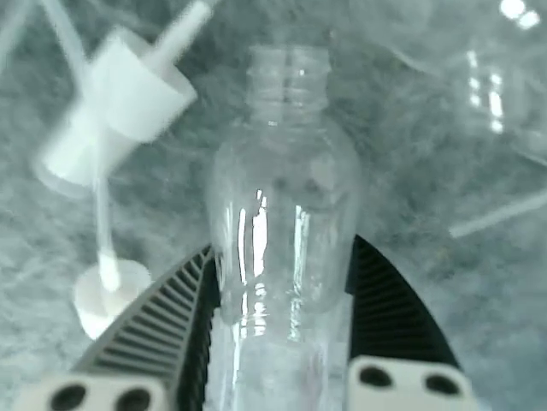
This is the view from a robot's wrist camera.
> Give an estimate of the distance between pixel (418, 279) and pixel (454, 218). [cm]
~3.0 cm.
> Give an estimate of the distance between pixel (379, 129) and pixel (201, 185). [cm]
~6.1 cm.
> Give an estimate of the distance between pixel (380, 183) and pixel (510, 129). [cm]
~4.4 cm.
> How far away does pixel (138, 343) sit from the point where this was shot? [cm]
~9.0 cm.
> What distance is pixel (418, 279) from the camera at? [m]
~0.158 m.
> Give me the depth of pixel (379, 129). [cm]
~12.4 cm.
